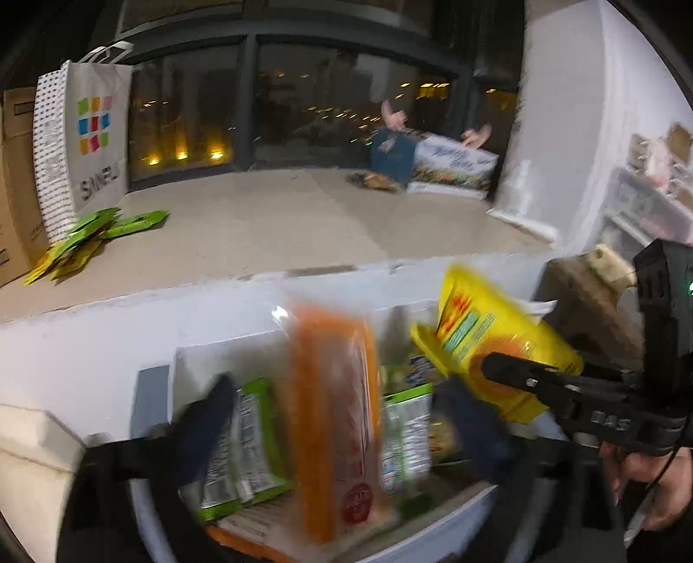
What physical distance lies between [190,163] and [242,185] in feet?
0.839

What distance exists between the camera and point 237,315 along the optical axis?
0.306 m

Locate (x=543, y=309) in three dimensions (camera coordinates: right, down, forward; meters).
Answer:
(0.267, 0.012, 0.277)

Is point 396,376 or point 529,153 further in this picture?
point 529,153

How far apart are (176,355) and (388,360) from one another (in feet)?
0.791

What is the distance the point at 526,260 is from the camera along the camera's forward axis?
1.510ft

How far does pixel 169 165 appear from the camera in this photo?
1.926 feet

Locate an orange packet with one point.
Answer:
(334, 412)

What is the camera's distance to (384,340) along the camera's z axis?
0.302m

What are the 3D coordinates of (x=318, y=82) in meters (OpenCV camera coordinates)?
(-0.068, -0.624, 0.576)

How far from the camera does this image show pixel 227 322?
30.7 cm

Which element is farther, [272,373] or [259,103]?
[259,103]

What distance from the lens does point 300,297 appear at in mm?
322

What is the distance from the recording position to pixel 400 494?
7.64 inches

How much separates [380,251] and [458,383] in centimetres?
28.2

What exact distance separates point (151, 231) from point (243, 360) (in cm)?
30.8

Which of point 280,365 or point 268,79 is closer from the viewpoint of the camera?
point 280,365

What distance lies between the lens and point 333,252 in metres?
0.347
